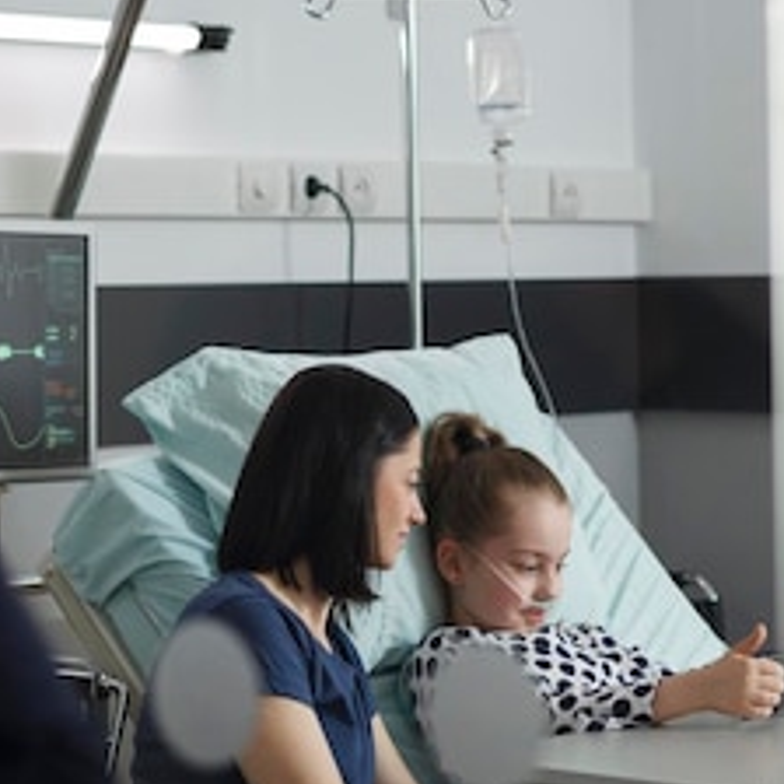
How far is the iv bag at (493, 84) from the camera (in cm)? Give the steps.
Edges: (490, 23), (507, 133)
True size ≈ 10.2 cm
Apparent size = √((507 - 490)² + (133 - 23)²) = 111 px
Focal length ≈ 2730 px
Depth = focal length × true size / apparent size = 2730 × 10.2 / 111 = 250.9 cm
